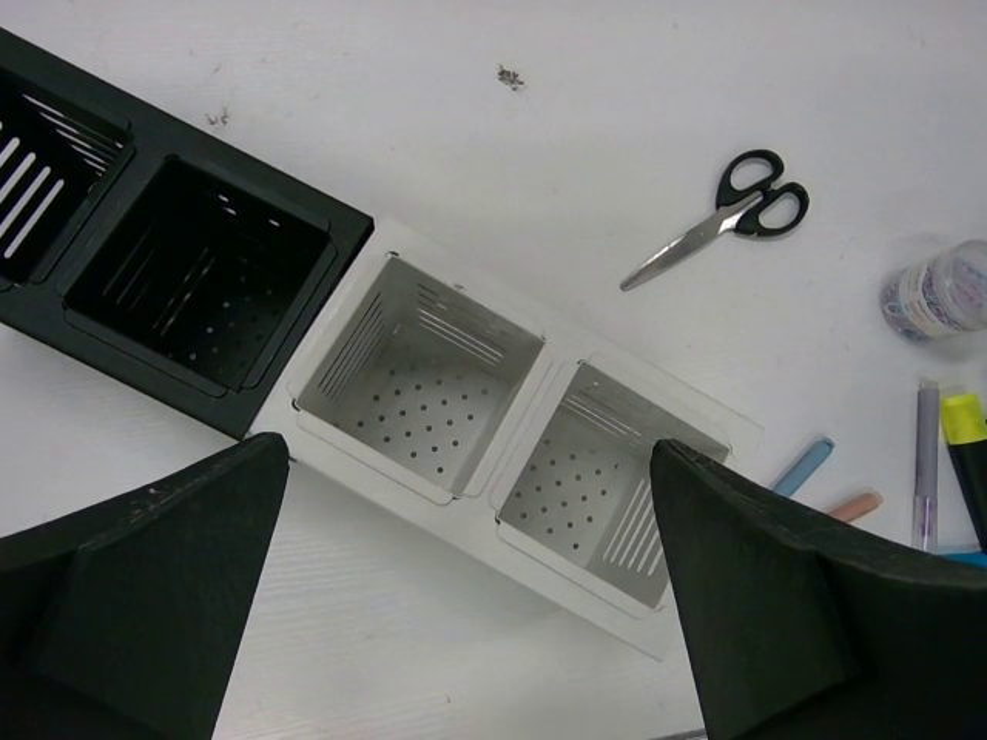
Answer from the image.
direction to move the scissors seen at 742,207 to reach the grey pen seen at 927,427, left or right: right
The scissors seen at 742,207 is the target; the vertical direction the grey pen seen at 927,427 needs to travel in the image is up.
